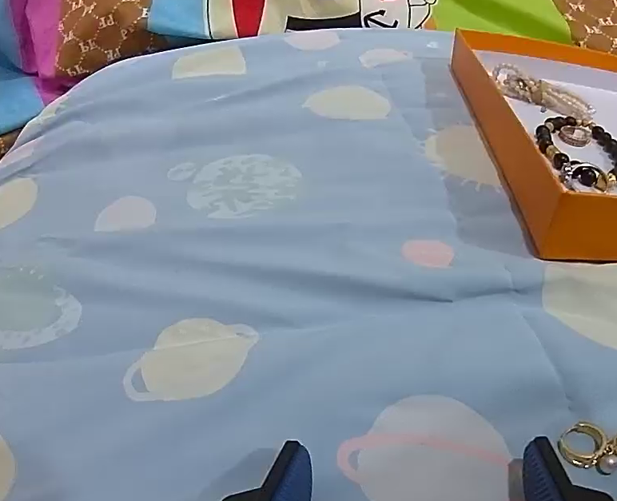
### More than 49 cm between the camera and point (41,131)?
no

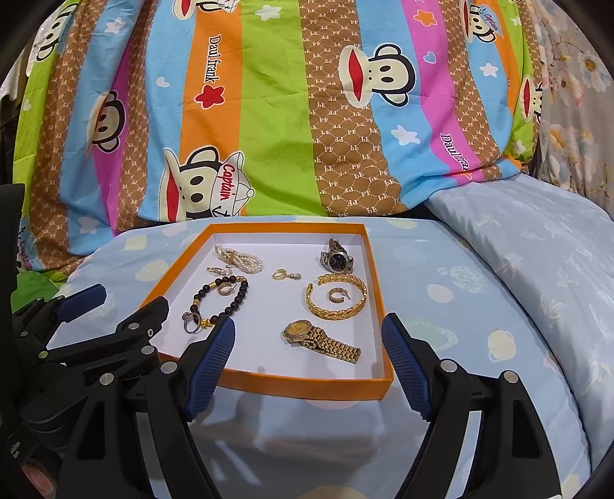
### More than 110 cm between the camera and point (451,106)?
no

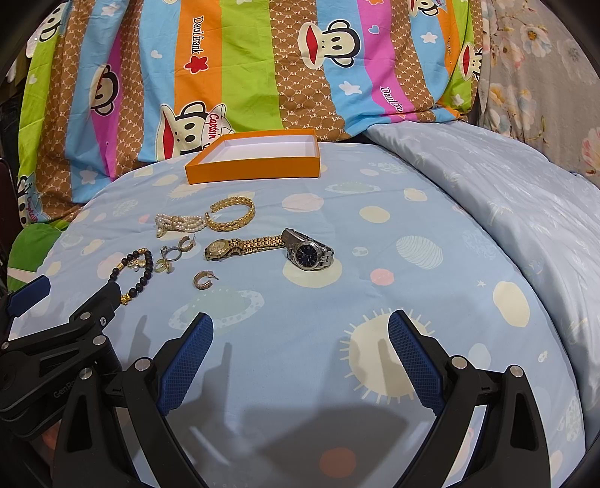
### More than 14 cm between the camera and point (395,347)?
no

